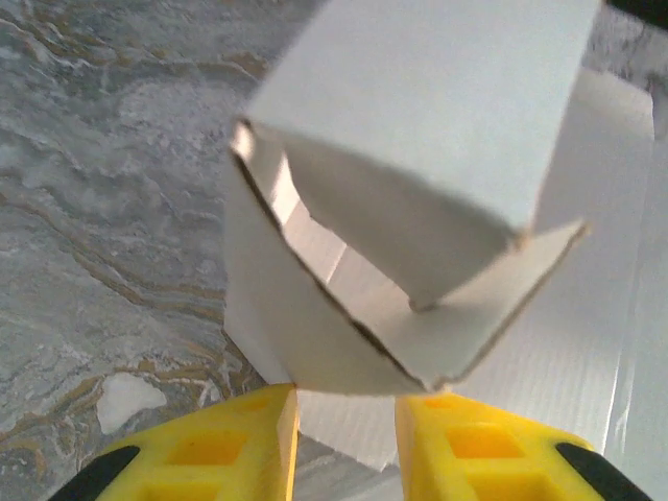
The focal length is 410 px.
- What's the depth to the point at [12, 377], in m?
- That's 0.134 m.
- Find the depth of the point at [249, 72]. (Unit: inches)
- Somewhere near 7.6 in.
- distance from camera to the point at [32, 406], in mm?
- It's about 133 mm away.
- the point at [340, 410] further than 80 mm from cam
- Yes
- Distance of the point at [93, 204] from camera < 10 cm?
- No
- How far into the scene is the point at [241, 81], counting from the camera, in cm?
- About 19.0 cm.
